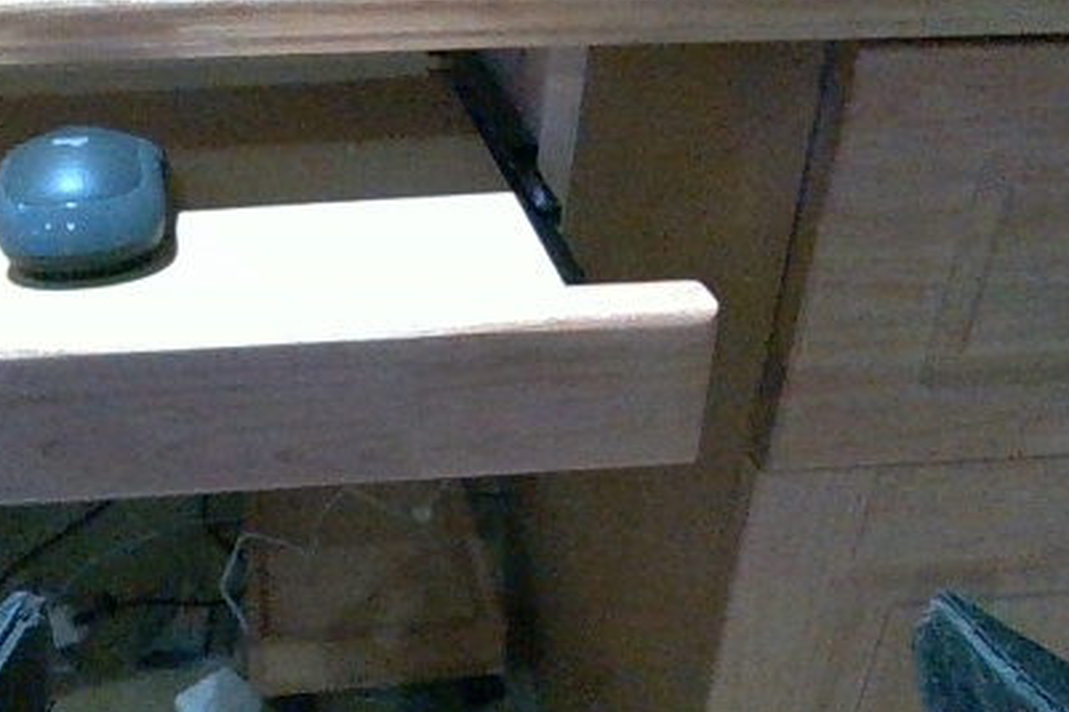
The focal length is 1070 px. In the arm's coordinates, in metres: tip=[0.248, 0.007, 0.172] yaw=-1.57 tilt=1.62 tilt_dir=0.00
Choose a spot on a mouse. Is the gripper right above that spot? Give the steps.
Mouse: at (81, 190)
Where the gripper would land: below the picture
Gap right in the picture: about -0.104 m
Gap up in the picture: about 0.241 m
Picture right, in the arm's axes = (cos(yaw), sin(yaw)) = (cos(-1.57), sin(-1.57)) = (0.001, -1.000)
Picture up, in the arm's axes = (-sin(yaw), cos(yaw)) = (1.000, 0.001)
Move = gap right * picture right + gap up * picture up = -0.104 * (0.001, -1.000) + 0.241 * (1.000, 0.001) = (0.241, 0.104) m
Goal = tip + move = (0.248, 0.007) + (0.241, 0.104) = (0.489, 0.111) m
Distance to move = sqrt(0.241^2 + 0.104^2) = 0.262 m
Lined up (within 0.02 m)? 0.262 >= 0.02, so no
